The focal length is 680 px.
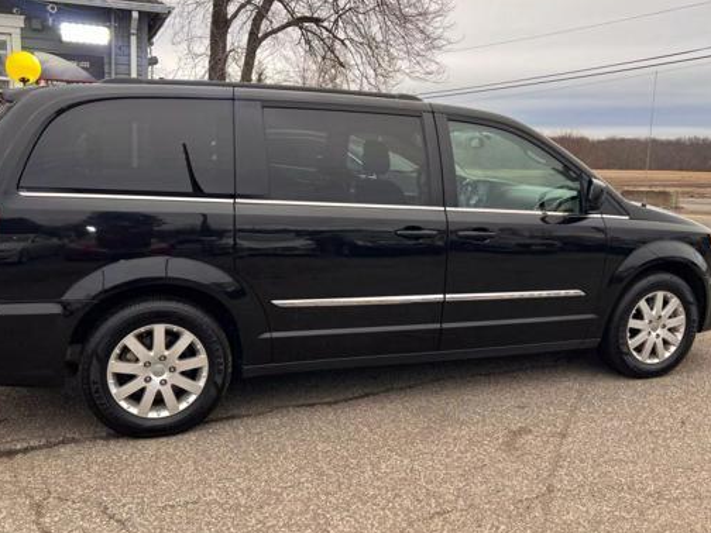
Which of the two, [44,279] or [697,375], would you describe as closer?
[44,279]

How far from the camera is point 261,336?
359 cm

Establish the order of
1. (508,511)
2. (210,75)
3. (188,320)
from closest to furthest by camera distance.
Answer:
1. (508,511)
2. (188,320)
3. (210,75)

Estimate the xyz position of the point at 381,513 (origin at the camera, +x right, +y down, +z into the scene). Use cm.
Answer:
(11, 103, 282)

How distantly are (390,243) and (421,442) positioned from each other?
106cm

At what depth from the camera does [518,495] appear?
118 inches

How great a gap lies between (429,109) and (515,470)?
6.76 feet

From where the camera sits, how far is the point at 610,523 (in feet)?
9.25

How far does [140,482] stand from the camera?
118 inches

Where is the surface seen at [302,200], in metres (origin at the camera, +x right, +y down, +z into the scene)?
(-0.28, -0.35, 3.59)

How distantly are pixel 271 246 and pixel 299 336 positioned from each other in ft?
1.73

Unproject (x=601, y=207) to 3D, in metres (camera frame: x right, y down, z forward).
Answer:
(1.55, -0.37, 4.32)

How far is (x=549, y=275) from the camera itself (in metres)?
4.16

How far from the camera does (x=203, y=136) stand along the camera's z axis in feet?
11.3

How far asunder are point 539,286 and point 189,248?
6.93 feet

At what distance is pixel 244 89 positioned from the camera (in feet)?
11.8

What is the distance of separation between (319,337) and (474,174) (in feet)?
4.49

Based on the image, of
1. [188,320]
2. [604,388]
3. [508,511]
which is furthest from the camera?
[604,388]

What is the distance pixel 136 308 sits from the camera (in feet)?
10.9

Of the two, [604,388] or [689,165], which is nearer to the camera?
[604,388]

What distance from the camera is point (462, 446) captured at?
11.4 feet

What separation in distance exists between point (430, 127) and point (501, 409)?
5.55 feet

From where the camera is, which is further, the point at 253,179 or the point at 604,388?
the point at 604,388
